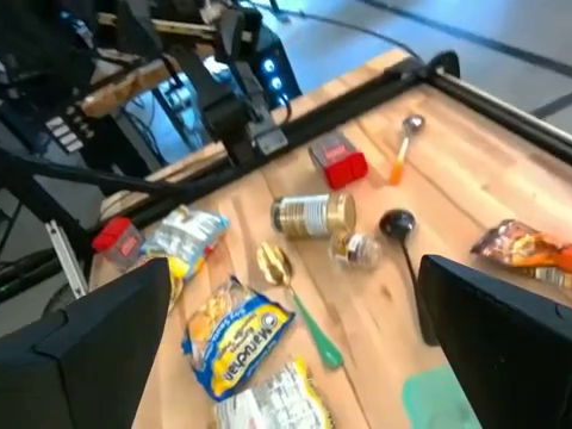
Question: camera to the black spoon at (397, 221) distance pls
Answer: 50.9 centimeters.

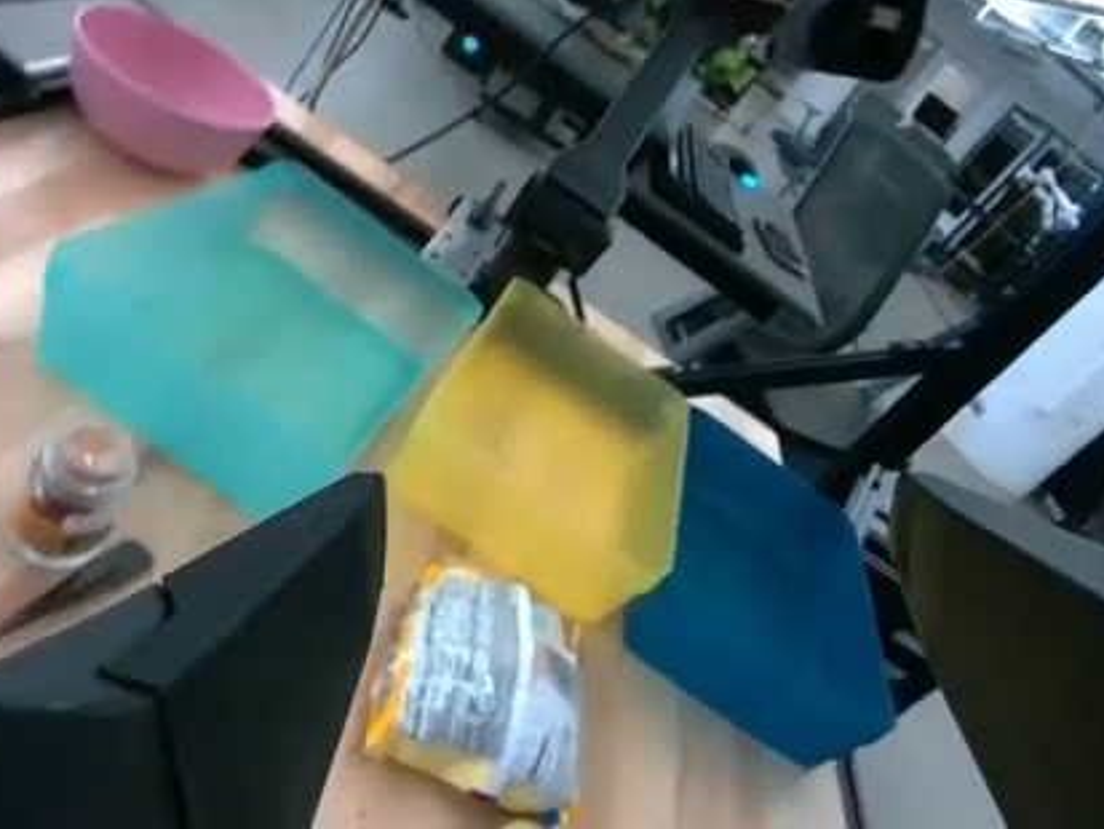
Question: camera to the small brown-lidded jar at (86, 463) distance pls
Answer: 35.9 centimeters.

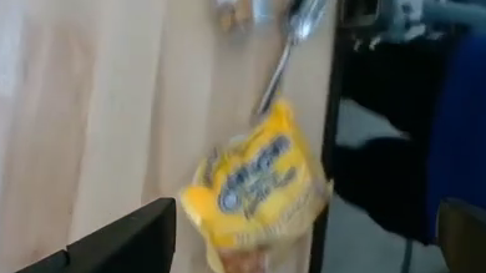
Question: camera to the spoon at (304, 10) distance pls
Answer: 37.0 centimeters.

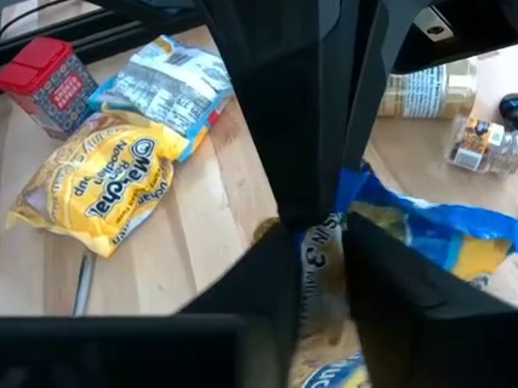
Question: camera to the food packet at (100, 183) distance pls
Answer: 32.3 centimeters.

